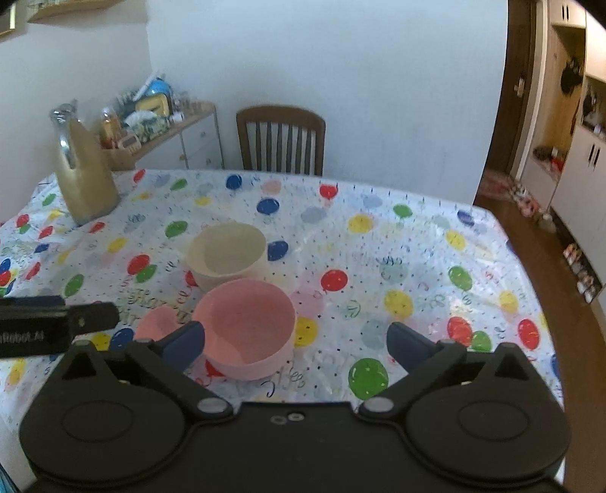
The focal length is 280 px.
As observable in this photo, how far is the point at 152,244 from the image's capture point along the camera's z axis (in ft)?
1.520

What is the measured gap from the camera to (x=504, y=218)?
1.813 m

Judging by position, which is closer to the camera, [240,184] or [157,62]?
[240,184]

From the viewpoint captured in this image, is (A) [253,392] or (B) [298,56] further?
(B) [298,56]

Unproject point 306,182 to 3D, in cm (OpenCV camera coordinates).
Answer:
(2.1, -16.2, 59.3)

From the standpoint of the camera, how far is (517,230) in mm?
1705

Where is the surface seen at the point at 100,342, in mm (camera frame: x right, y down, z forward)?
(-276, 118, 312)

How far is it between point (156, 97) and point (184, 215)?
82.4 centimetres

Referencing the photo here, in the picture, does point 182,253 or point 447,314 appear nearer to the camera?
point 447,314

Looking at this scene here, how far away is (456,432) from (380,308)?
32.5 centimetres

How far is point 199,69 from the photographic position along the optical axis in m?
1.055

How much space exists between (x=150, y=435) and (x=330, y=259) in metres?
0.395

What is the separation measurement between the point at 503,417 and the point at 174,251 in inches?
18.96

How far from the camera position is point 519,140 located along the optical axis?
6.747 feet

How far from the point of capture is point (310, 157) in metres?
1.145

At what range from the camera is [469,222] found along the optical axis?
0.494 m

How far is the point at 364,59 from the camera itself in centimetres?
90.9
